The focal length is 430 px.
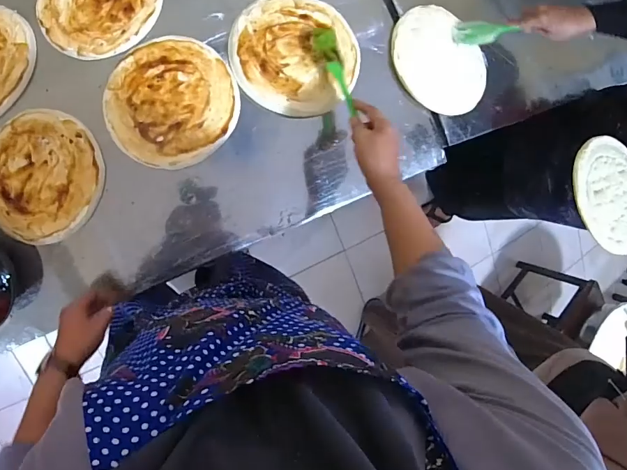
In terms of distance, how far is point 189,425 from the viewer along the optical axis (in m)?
0.196

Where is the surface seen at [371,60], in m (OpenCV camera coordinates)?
(0.107, -0.301, 0.694)

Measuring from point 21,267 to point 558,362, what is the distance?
1.029 meters

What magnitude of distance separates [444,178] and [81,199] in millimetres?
1321

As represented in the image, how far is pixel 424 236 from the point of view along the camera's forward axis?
506 millimetres

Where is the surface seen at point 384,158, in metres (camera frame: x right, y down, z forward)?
(0.091, -0.096, 0.534)

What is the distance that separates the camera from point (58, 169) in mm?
538

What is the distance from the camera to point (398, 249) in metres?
0.516

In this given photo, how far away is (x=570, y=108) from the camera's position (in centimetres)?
83.1

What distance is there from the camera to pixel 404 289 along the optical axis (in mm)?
463

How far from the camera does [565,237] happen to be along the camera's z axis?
1817 millimetres

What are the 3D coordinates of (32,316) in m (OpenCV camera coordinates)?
(-0.460, 0.132, 0.587)

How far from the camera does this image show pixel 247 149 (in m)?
1.722

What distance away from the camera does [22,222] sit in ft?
1.723
